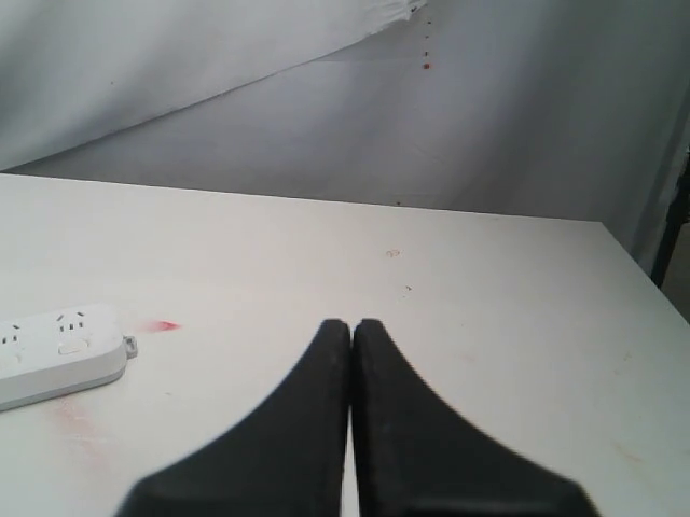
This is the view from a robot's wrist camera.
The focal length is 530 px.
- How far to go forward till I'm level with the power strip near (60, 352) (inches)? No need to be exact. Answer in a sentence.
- Moving straight along its axis, the tool tip reaches the level of the power strip near (60, 352) after 8 in.
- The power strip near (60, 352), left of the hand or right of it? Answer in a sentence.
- To line up with the power strip near (60, 352), the gripper must shift left.
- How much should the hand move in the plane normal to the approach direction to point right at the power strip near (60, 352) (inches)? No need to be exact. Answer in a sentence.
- In gripper coordinates, pointing the fingers straight at the power strip near (60, 352) calls for a shift of 7 in to the left and 5 in down.
